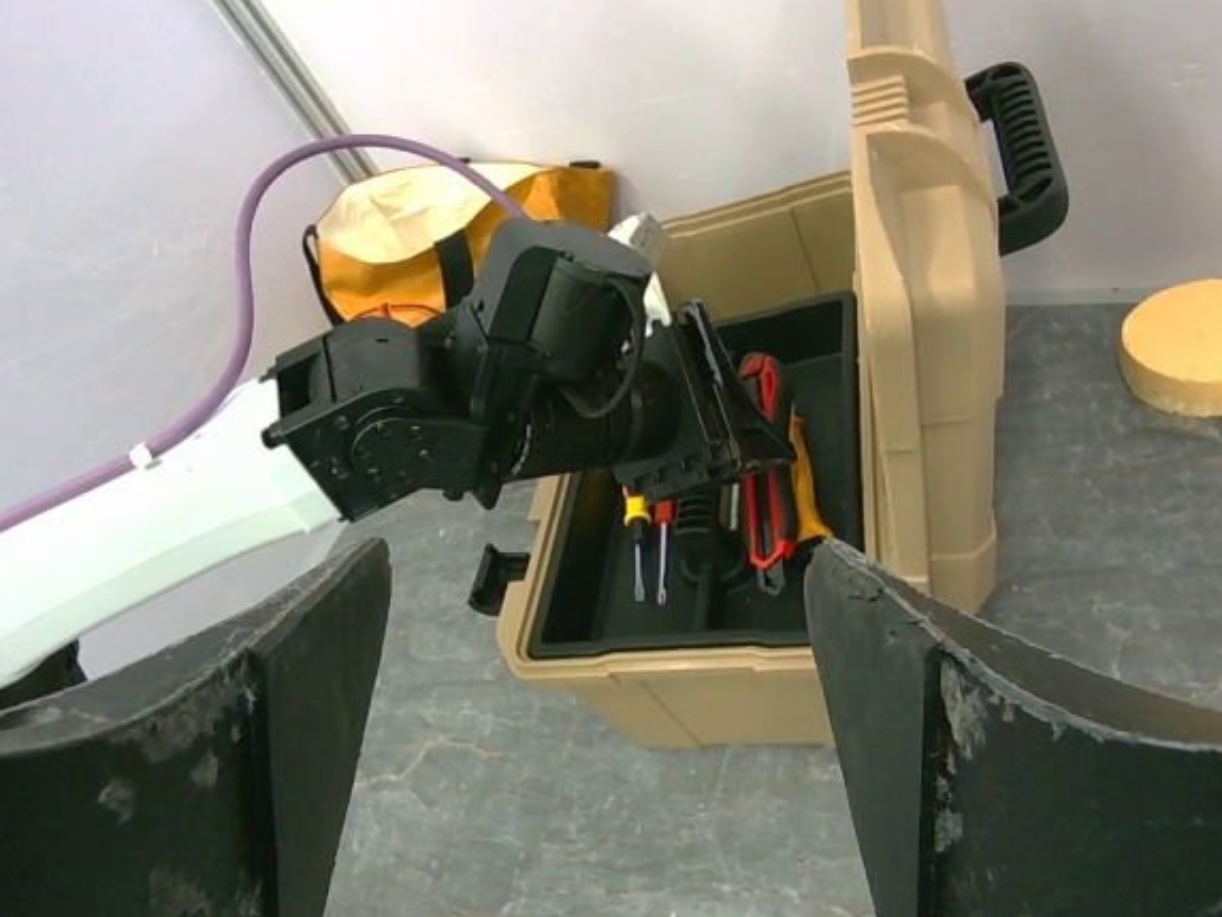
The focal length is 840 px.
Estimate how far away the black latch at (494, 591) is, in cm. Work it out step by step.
True span ≈ 4.9 cm
Opposite edges: (487, 615), (508, 553)
Span in the image = √((508 - 487)² + (615 - 553)²) = 65 px
Depth = focal length · true span / span in the image = 840 · 4.9 / 65 = 63.3 cm
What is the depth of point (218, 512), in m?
0.348
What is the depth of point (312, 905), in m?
0.111
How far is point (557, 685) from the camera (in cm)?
50.8
